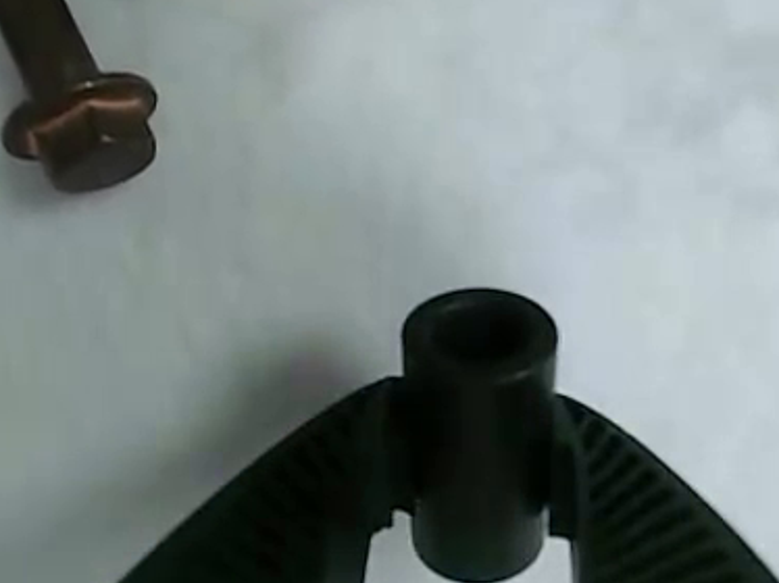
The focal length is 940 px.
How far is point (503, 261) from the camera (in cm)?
14.6
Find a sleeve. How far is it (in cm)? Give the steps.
Pixel: (480, 473)
Opposite edges: (415, 437), (557, 437)
Size in pixels = 557 - 415 = 142 px
Actual size: about 1.9 cm
Distance from the camera = focal length * actual size / size in pixels = 940 * 1.9 / 142 = 12.6 cm
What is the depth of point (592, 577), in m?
0.095
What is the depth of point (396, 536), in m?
0.141
